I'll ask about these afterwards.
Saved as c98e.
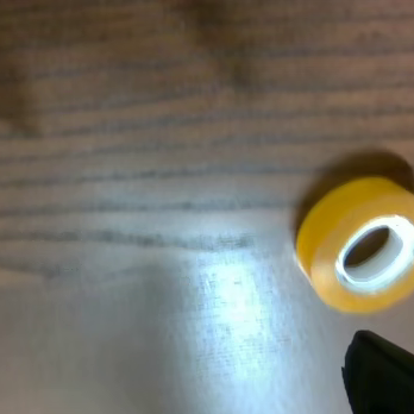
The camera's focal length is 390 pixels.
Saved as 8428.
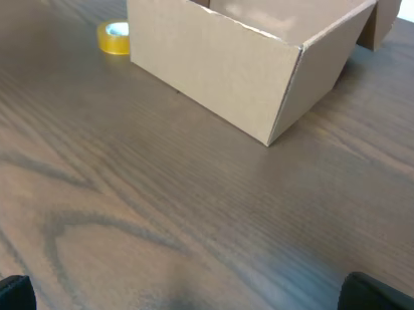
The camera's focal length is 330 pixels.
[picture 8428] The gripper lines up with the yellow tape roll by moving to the left.
